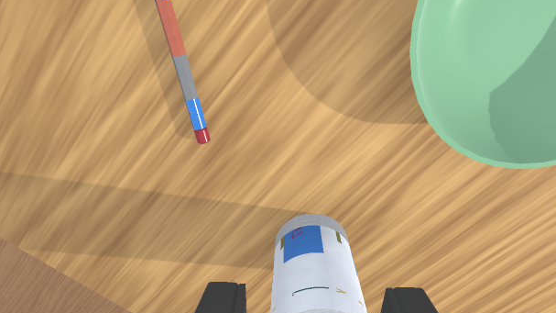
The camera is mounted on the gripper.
Q: How far the fingers are from the bowl at (496, 62)?
A: 171 millimetres.
Q: Compared with the jaws, is the pencil at (179, 57) on the left or the right?
A: Left.
Q: How far away along the pointing direction is the pencil at (179, 57) from the gripper fingertips?
A: 121 millimetres.
Q: How much do I need to move up or down, in my own frame, to center the gripper on the pencil at (179, 57)?
A: 53 millimetres up.
